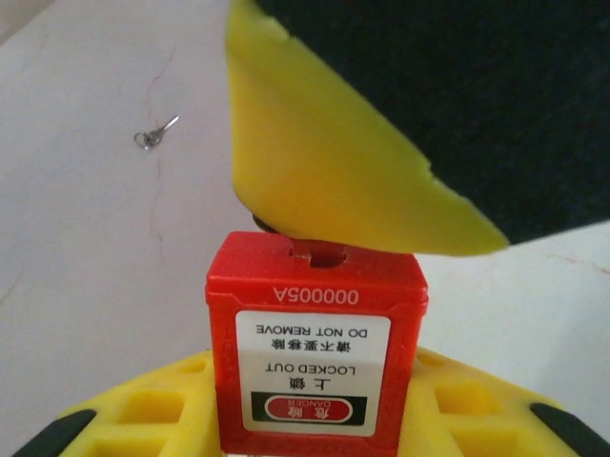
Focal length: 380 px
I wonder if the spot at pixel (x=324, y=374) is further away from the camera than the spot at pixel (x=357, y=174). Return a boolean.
True
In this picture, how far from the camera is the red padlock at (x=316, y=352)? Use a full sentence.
From the lens, the red padlock at (x=316, y=352) is about 68 mm away.
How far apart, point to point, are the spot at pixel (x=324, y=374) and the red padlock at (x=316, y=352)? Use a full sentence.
The vector from the spot at pixel (x=324, y=374) to the red padlock at (x=316, y=352) has a length of 5 mm.
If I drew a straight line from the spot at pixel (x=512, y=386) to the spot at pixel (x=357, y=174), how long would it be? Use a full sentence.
The straight-line distance between the spot at pixel (x=512, y=386) and the spot at pixel (x=357, y=174) is 57 mm.
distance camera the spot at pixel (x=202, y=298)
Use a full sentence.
The range from the camera to the spot at pixel (x=202, y=298) is 224 mm.
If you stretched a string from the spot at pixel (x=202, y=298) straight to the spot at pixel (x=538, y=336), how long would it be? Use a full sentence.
Going straight from the spot at pixel (x=202, y=298) to the spot at pixel (x=538, y=336) covers 180 mm.
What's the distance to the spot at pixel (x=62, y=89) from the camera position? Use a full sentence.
Seen from the camera, the spot at pixel (x=62, y=89) lies at a depth of 352 mm.
